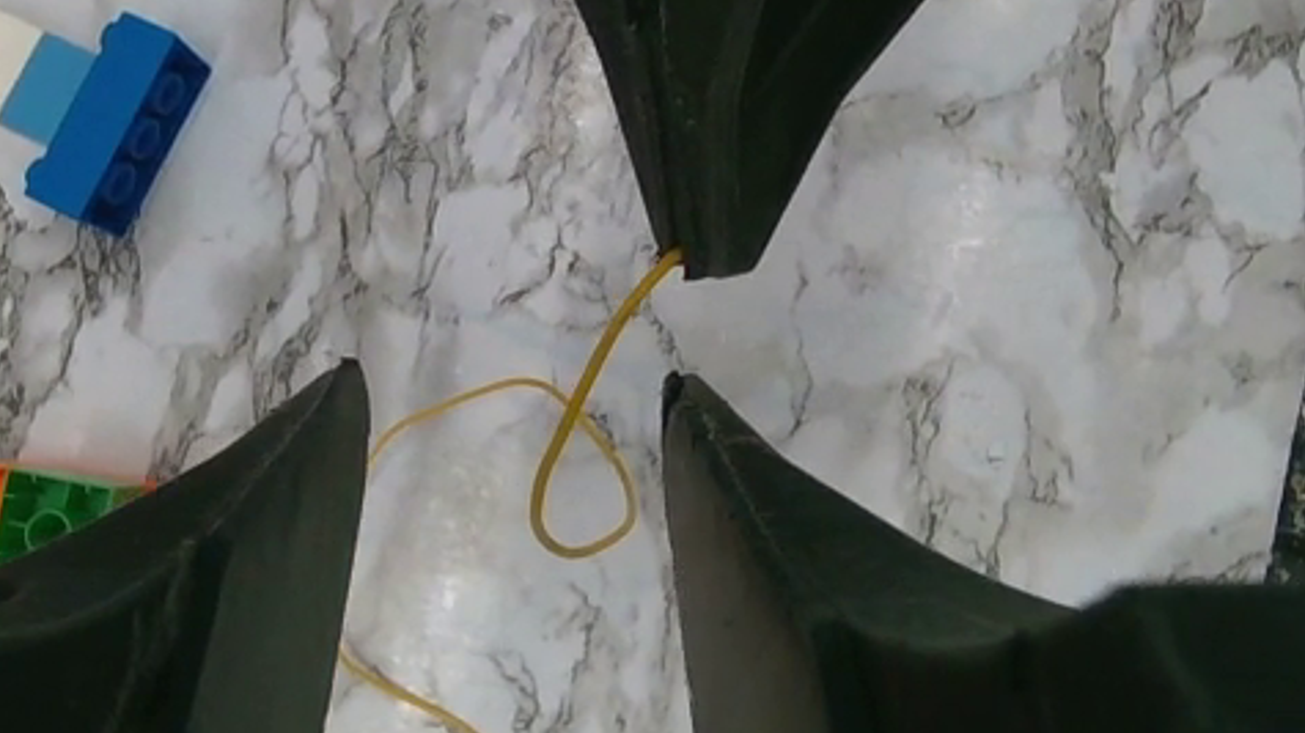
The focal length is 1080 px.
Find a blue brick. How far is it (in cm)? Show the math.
Pixel: (146, 78)
Edges: (70, 214), (165, 32)
Apparent size = √((165 − 70)² + (214 − 32)²) = 205 px
Real size ≈ 6.2 cm
Depth = focal length × real size / apparent size = 1080 × 6.2 / 205 = 32.7 cm
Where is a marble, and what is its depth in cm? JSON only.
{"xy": [1026, 311], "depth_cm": 33.6}
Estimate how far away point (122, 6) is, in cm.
36.1
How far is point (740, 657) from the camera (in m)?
0.09
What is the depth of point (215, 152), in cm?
35.2
